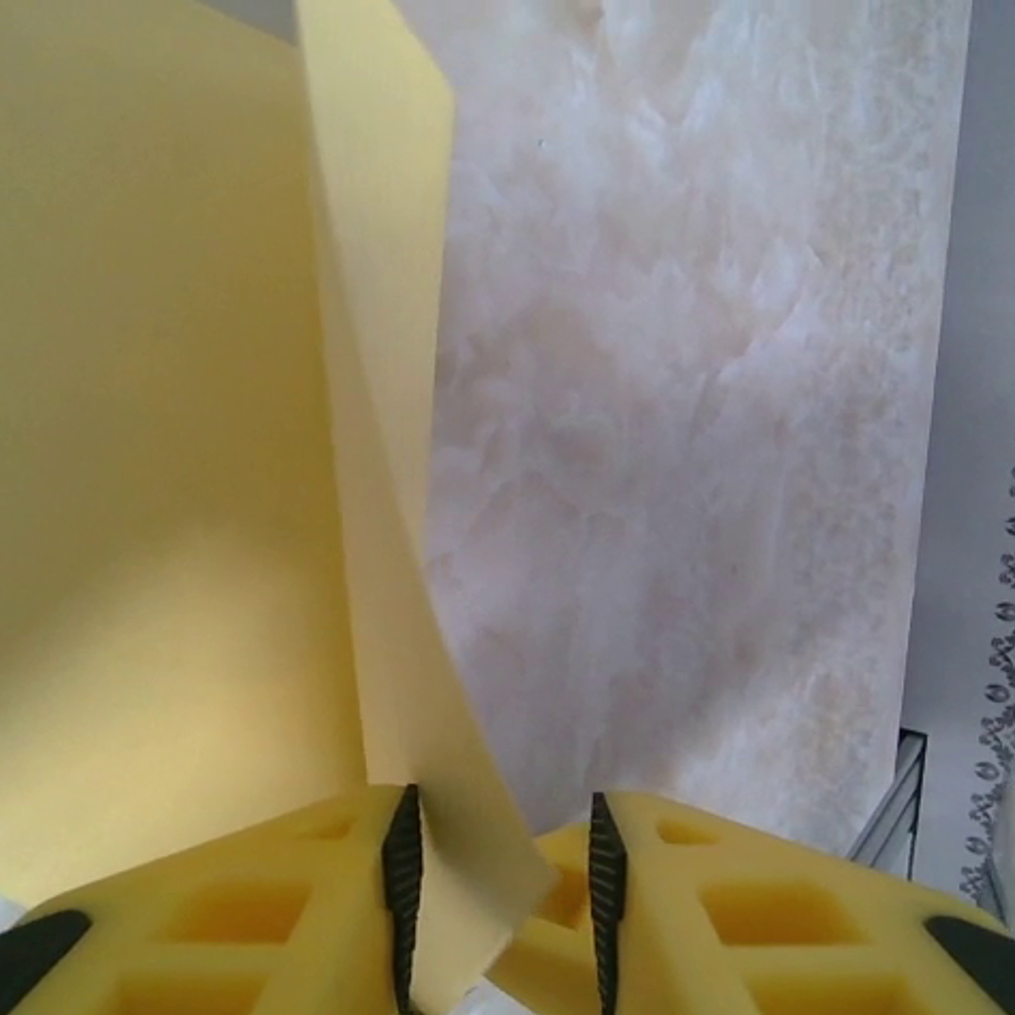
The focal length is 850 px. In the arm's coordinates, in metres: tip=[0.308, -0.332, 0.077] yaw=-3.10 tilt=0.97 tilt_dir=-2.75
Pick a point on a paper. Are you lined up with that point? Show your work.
Paper: at (97, 643)
Going straight down, the gripper lands at: (465, 812)
Gap right in the picture ≈ -0.012 m
Gap up in the picture ≈ 0.013 m
Picture right, in the arm's axes = (cos(yaw), sin(yaw)) = (cos(-3.10), sin(-3.10)) = (-0.999, -0.042)
Picture up, in the arm's axes = (-sin(yaw), cos(yaw)) = (0.042, -0.999)
Move = gap right × picture right + gap up × picture up = -0.012 × (-0.999, -0.042) + 0.013 × (0.042, -0.999) = (0.013, -0.012) m
Target = tip + move = (0.308, -0.332) + (0.013, -0.012) = (0.321, -0.344) m
Distance to move = √(0.013² + (-0.012)²) = 0.018 m
Lined up (within 0.02 m)? 0.018 < 0.02, so yes
